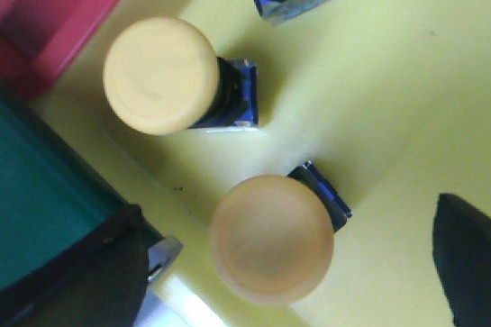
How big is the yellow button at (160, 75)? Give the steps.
Real span ~ 3.8 cm
Edges: (160, 18), (160, 134)
Span in pixels = 134 - 18 = 116 px
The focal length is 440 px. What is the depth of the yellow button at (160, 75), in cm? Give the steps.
Distance from the camera = focal length * real span / span in pixels = 440 * 3.8 / 116 = 14.4 cm
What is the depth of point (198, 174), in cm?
21.6
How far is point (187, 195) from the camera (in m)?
0.215
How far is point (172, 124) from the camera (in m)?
0.141
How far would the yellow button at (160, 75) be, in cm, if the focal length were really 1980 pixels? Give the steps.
Distance from the camera = focal length * real span / span in pixels = 1980 * 3.8 / 116 = 64.9 cm
